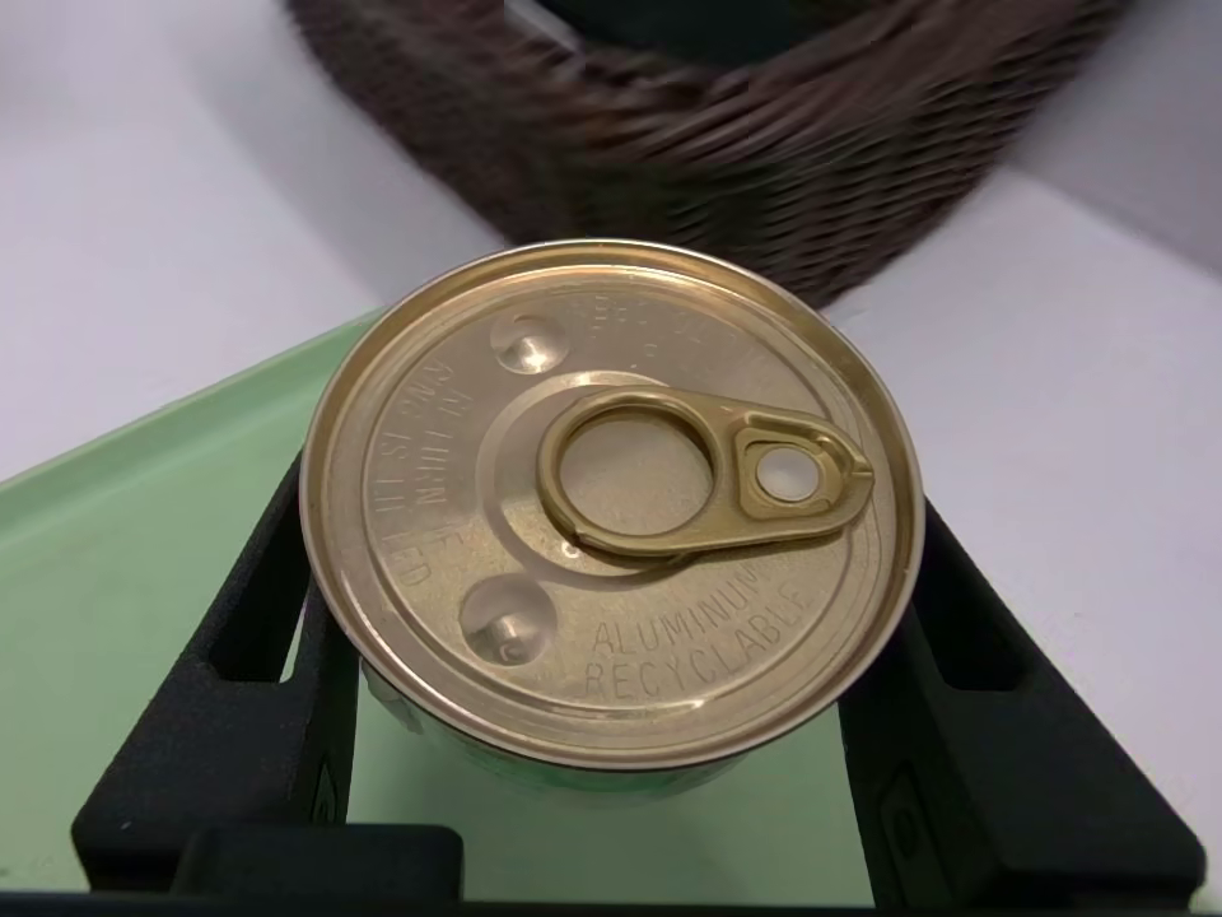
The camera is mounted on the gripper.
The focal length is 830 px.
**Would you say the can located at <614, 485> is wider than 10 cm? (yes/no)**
no

